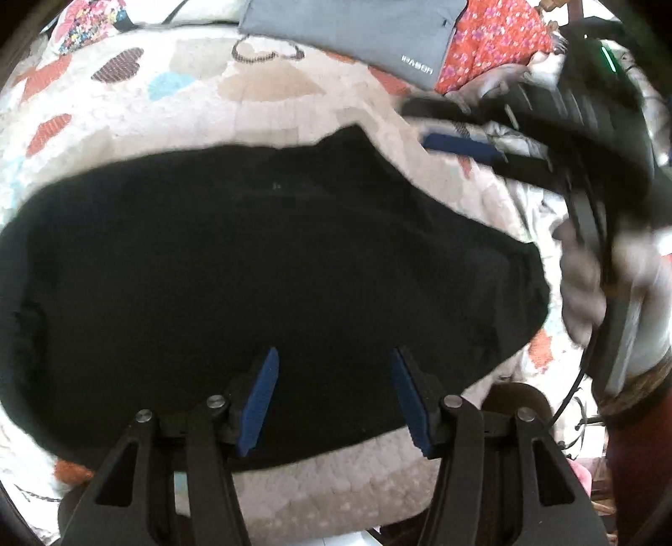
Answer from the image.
Q: Taking the black pants at (268,268) as the closer one, how much farther is the heart-patterned bedspread at (260,101)?
A: Looks like 2.1 in.
Q: Compute the depth of the spot at (254,129) in camera coordinates.
A: Maybe 7.2 in.
Q: How much distance separates the camera from the spot at (208,273)?
A: Its depth is about 5.0 in.
Q: Say the depth of the spot at (185,227).
A: The camera is 5.0 in from the spot at (185,227).
